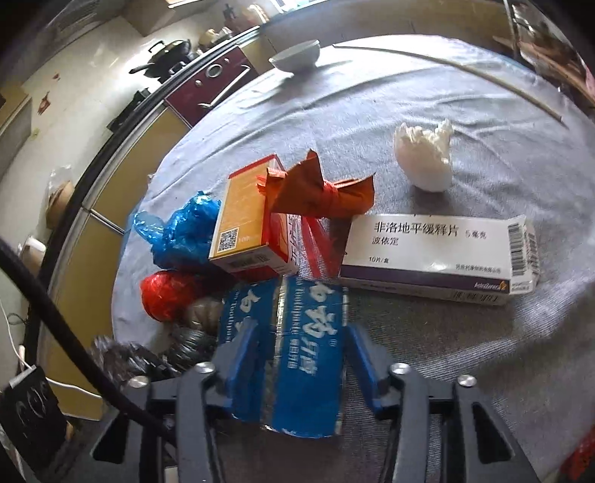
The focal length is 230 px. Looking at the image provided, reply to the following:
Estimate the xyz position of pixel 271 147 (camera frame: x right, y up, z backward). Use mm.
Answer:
(-33, 118, -272)

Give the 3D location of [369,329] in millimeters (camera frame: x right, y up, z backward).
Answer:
(41, -50, -123)

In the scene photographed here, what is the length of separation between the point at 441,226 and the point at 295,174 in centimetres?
8.7

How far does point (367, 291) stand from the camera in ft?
0.443

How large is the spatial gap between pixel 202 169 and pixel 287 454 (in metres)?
0.377

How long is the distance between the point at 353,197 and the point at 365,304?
6.6cm

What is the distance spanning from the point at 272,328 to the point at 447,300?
9.8 centimetres

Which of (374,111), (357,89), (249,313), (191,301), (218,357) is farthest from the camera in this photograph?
(357,89)

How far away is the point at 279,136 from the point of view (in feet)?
0.917

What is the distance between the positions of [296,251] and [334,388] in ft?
0.312

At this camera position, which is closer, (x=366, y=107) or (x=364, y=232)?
(x=364, y=232)

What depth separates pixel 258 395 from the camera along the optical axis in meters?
0.093

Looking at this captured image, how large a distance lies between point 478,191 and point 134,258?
45.3 centimetres

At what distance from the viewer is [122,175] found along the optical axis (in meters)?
0.484

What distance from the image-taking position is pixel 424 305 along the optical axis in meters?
0.114

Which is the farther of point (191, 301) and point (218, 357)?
point (191, 301)

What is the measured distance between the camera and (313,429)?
0.271ft

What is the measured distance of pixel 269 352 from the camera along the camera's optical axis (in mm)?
102

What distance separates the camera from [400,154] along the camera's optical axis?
0.139m

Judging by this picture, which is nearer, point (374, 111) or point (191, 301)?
point (191, 301)

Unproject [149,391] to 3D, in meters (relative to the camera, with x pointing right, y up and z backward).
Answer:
(-0.054, -0.052, -0.058)

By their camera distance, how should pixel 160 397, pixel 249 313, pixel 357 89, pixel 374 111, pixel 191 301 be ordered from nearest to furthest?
1. pixel 160 397
2. pixel 249 313
3. pixel 191 301
4. pixel 374 111
5. pixel 357 89

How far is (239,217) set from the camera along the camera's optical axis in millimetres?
149
